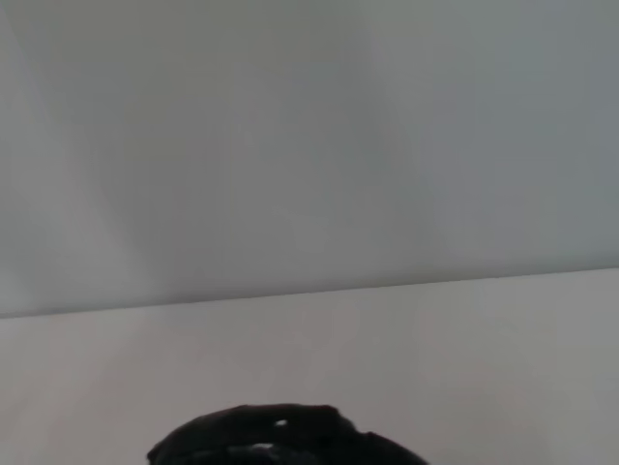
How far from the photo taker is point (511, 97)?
0.362 meters

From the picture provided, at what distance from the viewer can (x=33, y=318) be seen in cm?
65.6

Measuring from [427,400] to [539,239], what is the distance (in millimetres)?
144

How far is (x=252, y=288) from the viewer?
0.533 metres

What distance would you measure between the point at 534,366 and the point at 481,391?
3.6 centimetres

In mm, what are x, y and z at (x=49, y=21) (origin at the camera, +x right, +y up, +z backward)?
(-195, 155, -433)

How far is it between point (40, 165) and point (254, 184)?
0.207 meters

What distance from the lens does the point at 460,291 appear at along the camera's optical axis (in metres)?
0.434

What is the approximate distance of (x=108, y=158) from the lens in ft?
1.623

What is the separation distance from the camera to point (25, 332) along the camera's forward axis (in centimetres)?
63.0

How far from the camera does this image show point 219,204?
1.598ft

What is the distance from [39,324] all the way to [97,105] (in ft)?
0.957

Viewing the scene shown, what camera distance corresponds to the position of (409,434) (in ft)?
1.121

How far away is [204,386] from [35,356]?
0.761 feet

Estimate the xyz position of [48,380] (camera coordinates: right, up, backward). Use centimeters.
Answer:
(-24.0, -13.1, -53.2)

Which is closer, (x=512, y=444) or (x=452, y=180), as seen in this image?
(x=512, y=444)

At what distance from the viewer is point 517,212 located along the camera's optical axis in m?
0.409

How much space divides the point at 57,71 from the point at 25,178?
0.427ft

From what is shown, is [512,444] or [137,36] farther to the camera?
[137,36]

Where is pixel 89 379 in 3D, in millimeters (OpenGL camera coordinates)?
(-195, -125, -508)

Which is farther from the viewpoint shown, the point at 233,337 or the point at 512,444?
the point at 233,337
